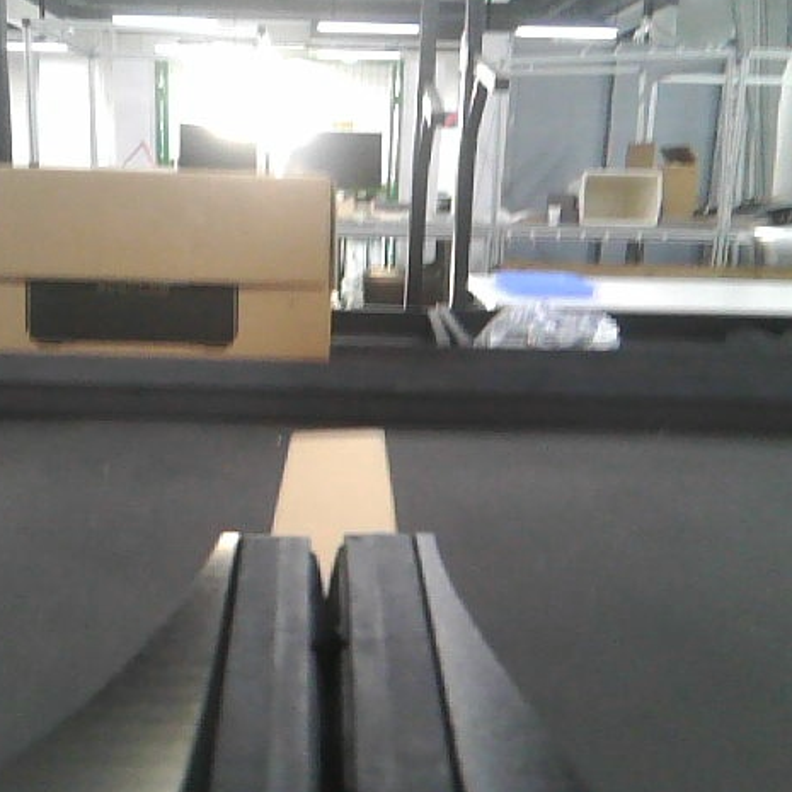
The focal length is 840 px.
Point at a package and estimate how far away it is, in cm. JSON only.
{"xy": [101, 263], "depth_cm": 98.1}
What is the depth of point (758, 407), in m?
0.992
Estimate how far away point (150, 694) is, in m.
0.082
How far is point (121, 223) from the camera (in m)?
0.973
